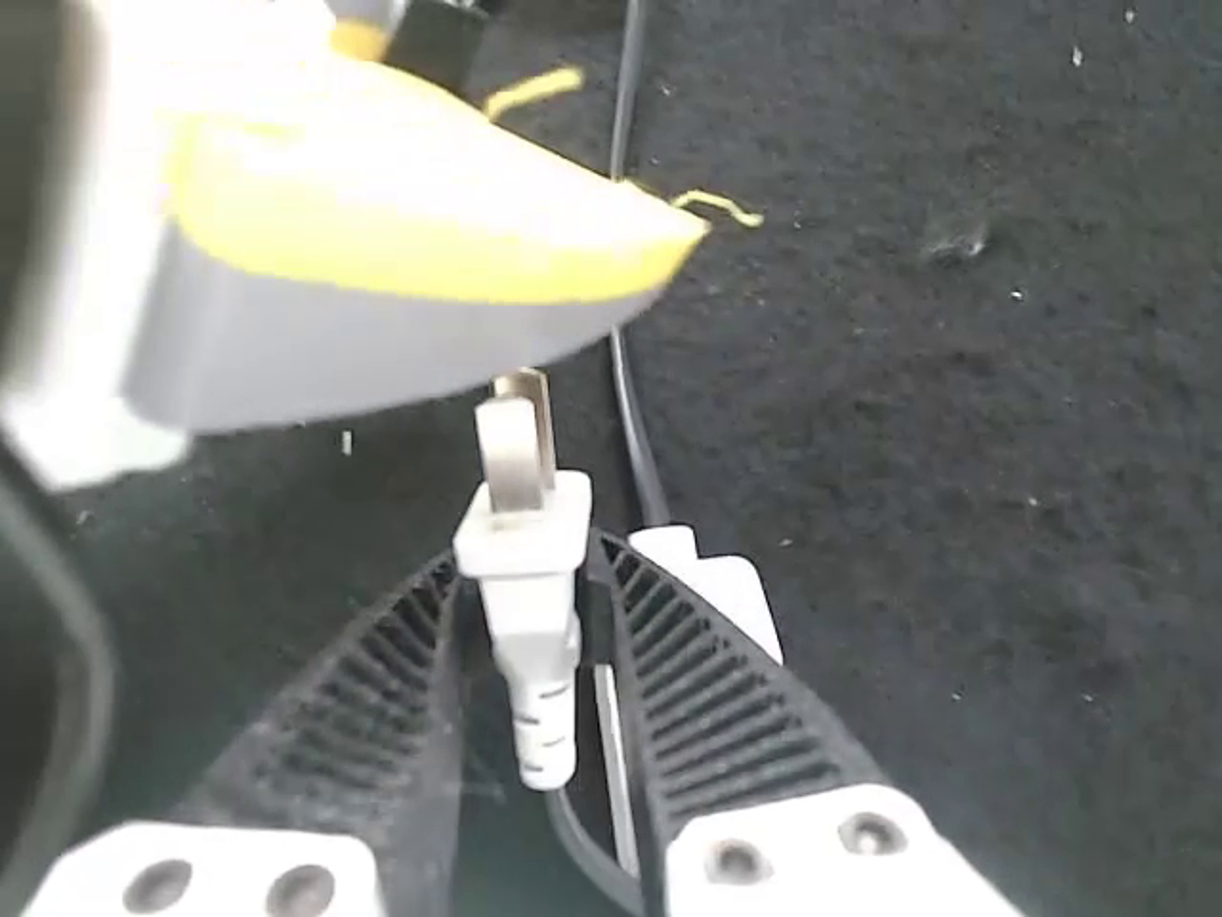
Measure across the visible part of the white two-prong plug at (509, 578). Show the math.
Actual span: about 1.4 cm
Edges: (464, 576), (573, 582)
Span in the image = sqrt((573 - 464)^2 + (582 - 576)^2) = 109 px
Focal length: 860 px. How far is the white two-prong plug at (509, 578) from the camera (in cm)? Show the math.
Depth = focal length * actual span / span in the image = 860 * 1.4 / 109 = 11.0 cm
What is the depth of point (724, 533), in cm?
16.4
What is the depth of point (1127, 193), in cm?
19.5
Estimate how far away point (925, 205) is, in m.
0.188
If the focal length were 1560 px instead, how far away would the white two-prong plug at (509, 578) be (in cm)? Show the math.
Depth = focal length * actual span / span in the image = 1560 * 1.4 / 109 = 20.0 cm
